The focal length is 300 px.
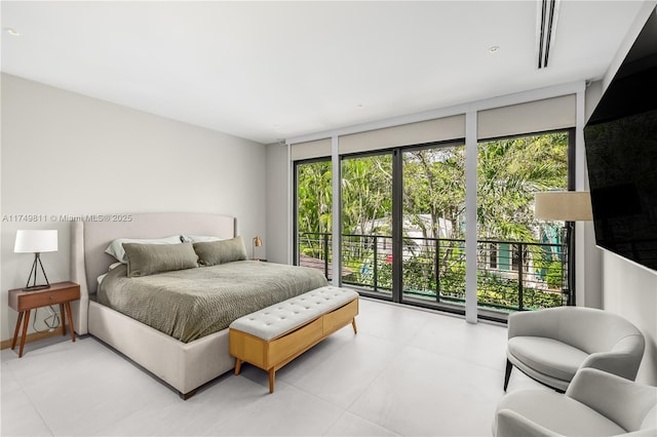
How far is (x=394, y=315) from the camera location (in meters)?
3.79

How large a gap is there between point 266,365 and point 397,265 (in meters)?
2.54

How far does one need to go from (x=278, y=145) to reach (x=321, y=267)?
7.80ft

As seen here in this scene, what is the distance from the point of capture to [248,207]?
531 cm

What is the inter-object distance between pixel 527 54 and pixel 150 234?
4.45 metres

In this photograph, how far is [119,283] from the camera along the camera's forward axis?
292 centimetres

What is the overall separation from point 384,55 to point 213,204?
3.39 meters

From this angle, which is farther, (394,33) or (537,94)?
(537,94)

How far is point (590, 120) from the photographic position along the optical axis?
6.08 feet

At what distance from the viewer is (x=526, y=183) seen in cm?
426

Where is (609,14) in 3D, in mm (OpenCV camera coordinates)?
(1878, -1363, 1982)

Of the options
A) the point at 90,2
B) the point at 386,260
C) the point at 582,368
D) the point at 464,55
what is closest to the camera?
the point at 582,368

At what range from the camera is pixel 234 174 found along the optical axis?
5031 millimetres

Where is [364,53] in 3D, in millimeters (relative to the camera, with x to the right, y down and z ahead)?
(303, -1371, 2467)

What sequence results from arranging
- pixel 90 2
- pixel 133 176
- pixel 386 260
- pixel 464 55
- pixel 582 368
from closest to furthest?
pixel 582 368 < pixel 90 2 < pixel 464 55 < pixel 133 176 < pixel 386 260

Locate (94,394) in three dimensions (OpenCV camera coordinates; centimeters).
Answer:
(-167, 126, 212)

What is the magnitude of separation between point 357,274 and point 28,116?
178 inches

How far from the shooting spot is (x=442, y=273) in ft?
14.5

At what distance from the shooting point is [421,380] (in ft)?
7.55

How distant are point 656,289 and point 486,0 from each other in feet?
6.32

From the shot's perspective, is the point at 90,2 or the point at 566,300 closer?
the point at 90,2

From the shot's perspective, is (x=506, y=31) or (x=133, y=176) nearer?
(x=506, y=31)

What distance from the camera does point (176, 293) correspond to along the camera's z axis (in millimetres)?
2436
